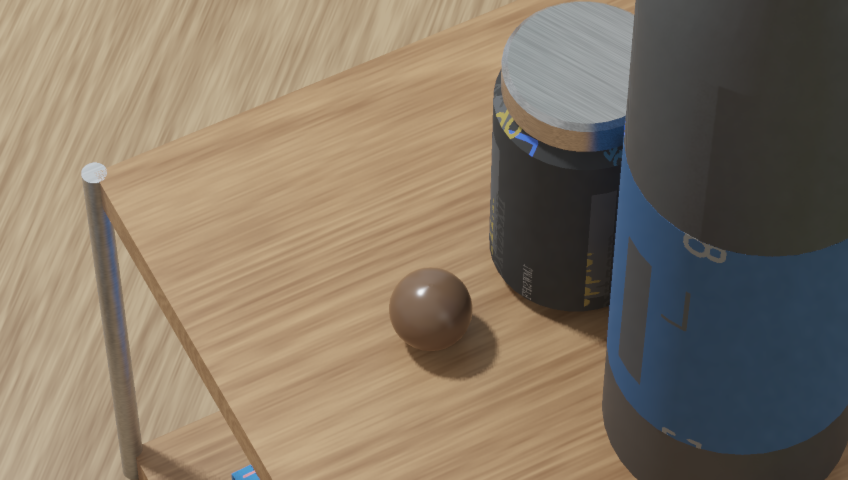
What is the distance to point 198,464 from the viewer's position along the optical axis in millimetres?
1379

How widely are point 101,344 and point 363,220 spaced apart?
25.6cm

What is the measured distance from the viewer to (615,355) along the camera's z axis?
3.662ft

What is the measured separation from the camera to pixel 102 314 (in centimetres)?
129.7

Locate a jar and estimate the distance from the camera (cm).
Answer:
(560, 153), 111.4 cm

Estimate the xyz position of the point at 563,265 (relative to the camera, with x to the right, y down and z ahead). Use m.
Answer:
(0.049, 0.009, 1.160)

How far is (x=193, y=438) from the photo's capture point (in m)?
1.387

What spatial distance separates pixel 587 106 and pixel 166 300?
186 mm

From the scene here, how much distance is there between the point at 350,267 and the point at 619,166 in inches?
5.14

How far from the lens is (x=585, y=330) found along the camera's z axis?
1.185 m

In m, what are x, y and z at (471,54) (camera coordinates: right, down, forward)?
(0.018, -0.071, 1.259)

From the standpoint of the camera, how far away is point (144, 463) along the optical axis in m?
1.380

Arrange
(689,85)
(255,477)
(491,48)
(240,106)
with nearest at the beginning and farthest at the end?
1. (689,85)
2. (491,48)
3. (255,477)
4. (240,106)

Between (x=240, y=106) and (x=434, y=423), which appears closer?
(x=434, y=423)

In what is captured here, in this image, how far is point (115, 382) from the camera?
52.53 inches

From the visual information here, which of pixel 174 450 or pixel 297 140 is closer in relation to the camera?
pixel 297 140

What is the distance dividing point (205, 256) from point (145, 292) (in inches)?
9.86

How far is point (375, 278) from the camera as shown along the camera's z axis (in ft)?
3.932
